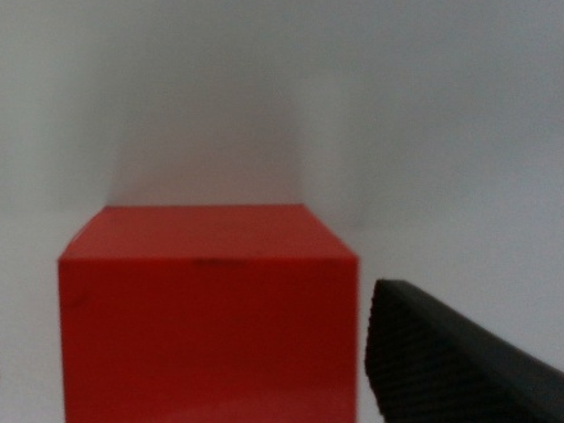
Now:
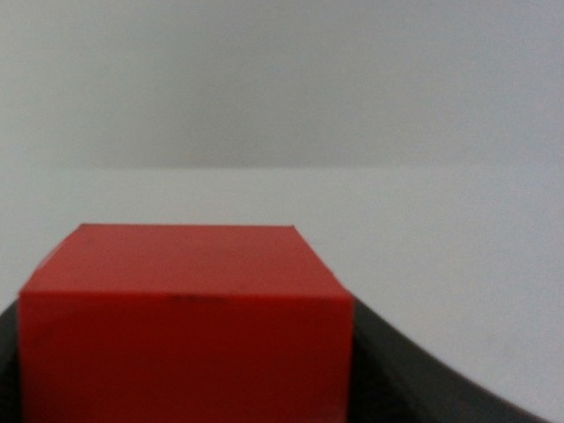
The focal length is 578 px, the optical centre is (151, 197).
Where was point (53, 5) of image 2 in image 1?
out of view
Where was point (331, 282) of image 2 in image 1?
moved
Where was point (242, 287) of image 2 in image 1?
on the gripper
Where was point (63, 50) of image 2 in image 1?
out of view
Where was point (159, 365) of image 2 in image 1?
moved
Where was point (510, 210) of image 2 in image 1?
out of view
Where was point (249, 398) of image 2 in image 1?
moved
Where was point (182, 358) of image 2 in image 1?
moved
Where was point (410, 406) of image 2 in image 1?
on the gripper
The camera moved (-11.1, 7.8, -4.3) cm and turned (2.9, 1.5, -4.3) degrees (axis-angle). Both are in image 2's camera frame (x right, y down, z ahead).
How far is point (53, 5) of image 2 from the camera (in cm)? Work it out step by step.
Match in image 1: out of view, so can't triangulate
Depth: about 19.6 cm
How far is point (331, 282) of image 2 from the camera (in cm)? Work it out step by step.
Match in image 1: it moved, so can't triangulate
Depth: about 13.3 cm
